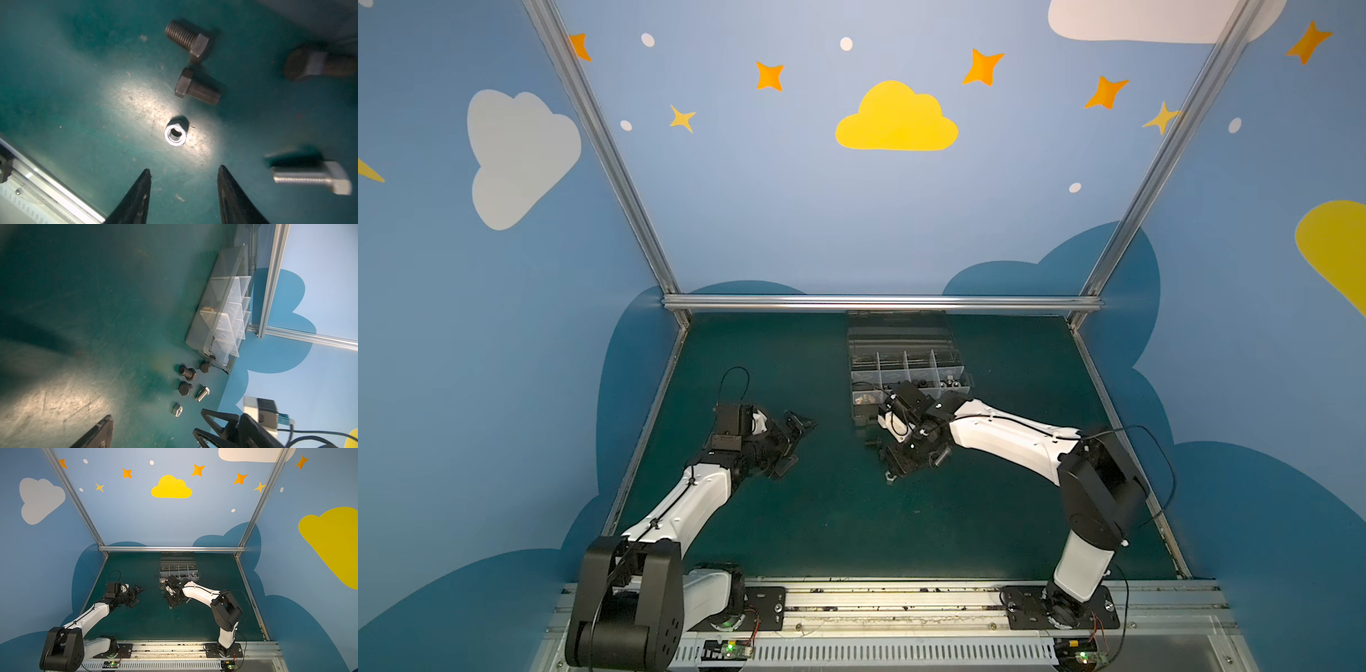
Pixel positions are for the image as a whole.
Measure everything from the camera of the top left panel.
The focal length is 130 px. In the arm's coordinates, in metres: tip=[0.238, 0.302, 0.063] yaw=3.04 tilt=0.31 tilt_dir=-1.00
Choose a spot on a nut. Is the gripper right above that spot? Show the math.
Nut: pixel (175, 135)
Where the gripper would land: (191, 146)
Gap right in the image: about -0.017 m
Gap up in the image: about 0.012 m
Image right, in the arm's axes = (cos(yaw), sin(yaw)) = (cos(3.04), sin(3.04)) = (-0.995, 0.101)
Image up, in the arm's axes = (-sin(yaw), cos(yaw)) = (-0.101, -0.995)
Move = gap right * image right + gap up * image up = -0.017 * (-0.995, 0.101) + 0.012 * (-0.101, -0.995) = (0.016, -0.014) m
Target = tip + move = (0.238, 0.302) + (0.016, -0.014) = (0.254, 0.288) m
Distance to move = sqrt(0.016^2 + (-0.014)^2) = 0.021 m
Lined up (within 0.02 m)? 0.021 >= 0.02, so no
